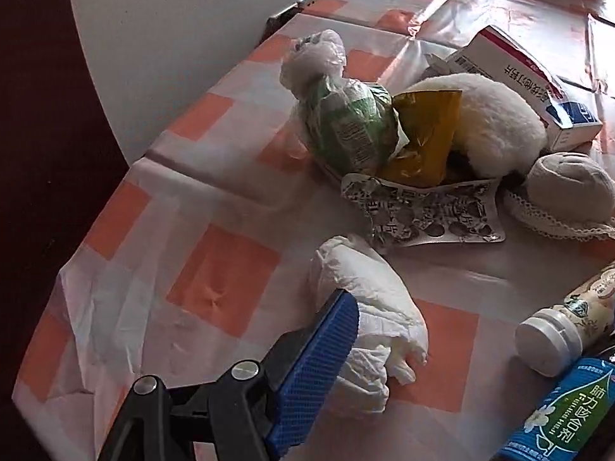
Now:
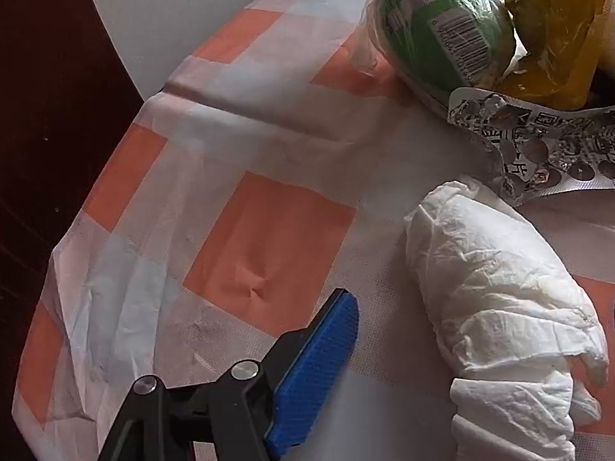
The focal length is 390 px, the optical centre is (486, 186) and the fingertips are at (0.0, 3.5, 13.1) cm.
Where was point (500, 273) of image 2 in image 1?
[355, 289]
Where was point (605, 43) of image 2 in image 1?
[461, 134]
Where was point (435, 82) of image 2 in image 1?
[336, 167]
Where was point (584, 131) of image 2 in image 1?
[442, 201]
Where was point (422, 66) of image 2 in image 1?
[328, 156]
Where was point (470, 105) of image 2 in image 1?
[357, 185]
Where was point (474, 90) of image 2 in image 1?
[358, 175]
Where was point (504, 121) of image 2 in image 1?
[381, 195]
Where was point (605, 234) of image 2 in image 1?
[451, 274]
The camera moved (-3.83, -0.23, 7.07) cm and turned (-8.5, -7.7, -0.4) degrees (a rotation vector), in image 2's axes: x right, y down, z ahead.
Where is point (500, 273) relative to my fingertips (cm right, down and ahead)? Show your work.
In image 1: (355, 289)
Lens distortion: too large to triangulate
Depth ≈ 9.8 cm
Right of the camera = (x − centre x) × depth / focal length = (500 − 486) × 9.8 / 390 = 0.4 cm
Down from the camera = (y − centre y) × depth / focal length = (273 − 186) × 9.8 / 390 = 2.2 cm
From the fingertips = (right, down, depth) − fingertips = (0.4, 2.2, 9.8) − (0.0, 3.5, 13.1) = (0.4, -1.3, -3.3) cm
Between the fingers? no
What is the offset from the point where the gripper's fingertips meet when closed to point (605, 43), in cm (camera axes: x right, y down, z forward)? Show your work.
In image 1: (461, 134)
Lens distortion: too large to triangulate
Depth ≈ 16.4 cm
Right of the camera ≈ 5.4 cm
Down from the camera ≈ -6.5 cm
From the fingertips = (right, down, depth) − fingertips = (5.4, -6.5, 16.4) − (0.0, 3.5, 13.1) = (5.4, -10.0, 3.3) cm
Between the fingers? no
